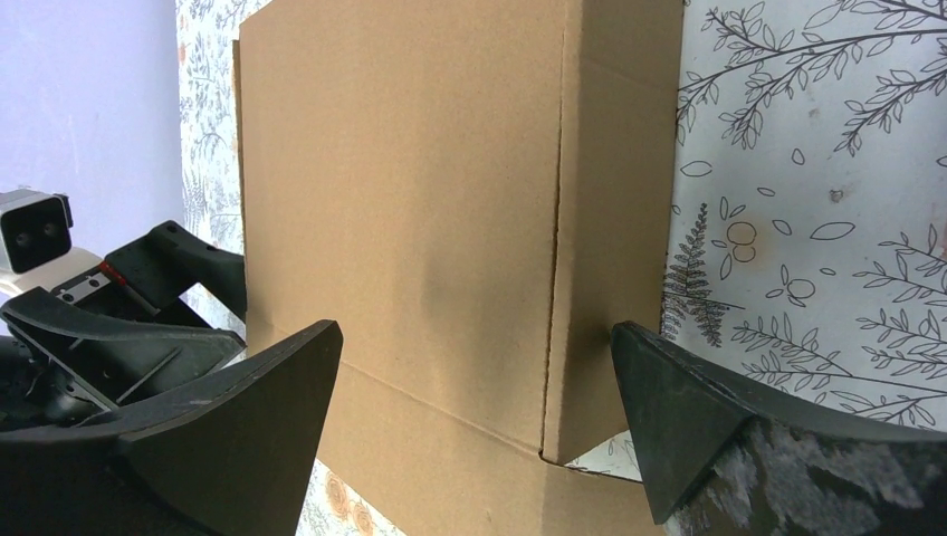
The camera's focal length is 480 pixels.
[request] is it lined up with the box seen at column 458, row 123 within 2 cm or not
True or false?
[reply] False
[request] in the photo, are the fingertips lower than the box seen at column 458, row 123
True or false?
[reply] True
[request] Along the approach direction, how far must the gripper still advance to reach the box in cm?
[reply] 5.8
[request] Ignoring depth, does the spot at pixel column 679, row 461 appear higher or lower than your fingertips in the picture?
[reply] Lower
